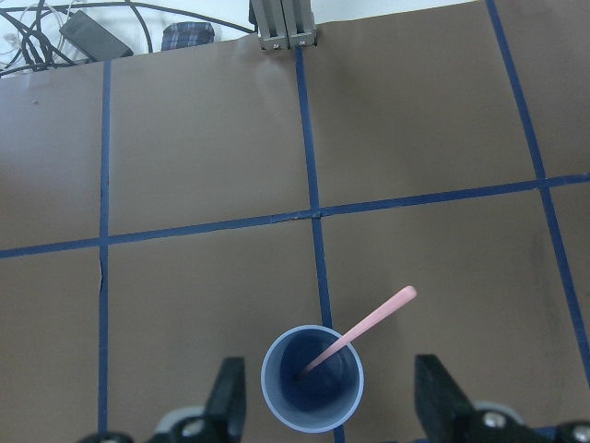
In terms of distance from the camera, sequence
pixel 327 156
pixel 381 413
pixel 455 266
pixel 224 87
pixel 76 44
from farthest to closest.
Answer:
1. pixel 76 44
2. pixel 224 87
3. pixel 327 156
4. pixel 455 266
5. pixel 381 413

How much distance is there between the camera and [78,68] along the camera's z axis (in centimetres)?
55.4

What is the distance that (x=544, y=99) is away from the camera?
0.477m

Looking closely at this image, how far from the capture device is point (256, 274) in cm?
46.1

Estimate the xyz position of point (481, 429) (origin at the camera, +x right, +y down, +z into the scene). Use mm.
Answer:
(44, 52, 104)

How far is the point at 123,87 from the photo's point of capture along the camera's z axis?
540mm

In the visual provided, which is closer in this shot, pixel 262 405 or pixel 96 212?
pixel 262 405

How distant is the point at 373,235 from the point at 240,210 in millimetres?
151

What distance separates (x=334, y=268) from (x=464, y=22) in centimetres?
33.6

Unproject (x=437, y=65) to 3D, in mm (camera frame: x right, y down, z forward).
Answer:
(161, -180, 501)

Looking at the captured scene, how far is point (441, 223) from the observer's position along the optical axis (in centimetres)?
45.5

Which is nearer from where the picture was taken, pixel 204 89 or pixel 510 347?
pixel 510 347

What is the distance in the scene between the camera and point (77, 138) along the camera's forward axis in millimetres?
527

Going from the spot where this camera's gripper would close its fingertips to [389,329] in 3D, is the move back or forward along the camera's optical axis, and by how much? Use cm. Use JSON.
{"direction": "forward", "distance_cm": 27.4}

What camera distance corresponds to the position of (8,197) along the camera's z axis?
517 millimetres

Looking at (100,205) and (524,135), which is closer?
(524,135)

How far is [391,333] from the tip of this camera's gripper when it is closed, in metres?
0.291

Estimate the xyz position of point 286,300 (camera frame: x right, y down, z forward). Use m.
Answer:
(-0.015, 0.086, 0.452)

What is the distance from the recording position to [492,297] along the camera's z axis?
432 mm

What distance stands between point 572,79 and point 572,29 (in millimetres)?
68

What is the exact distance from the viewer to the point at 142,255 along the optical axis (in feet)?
1.574

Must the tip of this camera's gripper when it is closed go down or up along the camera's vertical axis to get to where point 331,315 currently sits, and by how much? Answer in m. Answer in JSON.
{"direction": "down", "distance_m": 0.040}

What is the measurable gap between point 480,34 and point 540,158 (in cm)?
16.6

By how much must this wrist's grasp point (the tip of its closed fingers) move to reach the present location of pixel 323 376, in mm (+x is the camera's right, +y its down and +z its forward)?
(12, 96, 263)

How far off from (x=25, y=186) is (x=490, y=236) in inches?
21.38

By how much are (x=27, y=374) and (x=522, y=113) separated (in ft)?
2.018

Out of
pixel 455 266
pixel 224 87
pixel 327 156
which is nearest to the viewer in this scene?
pixel 455 266
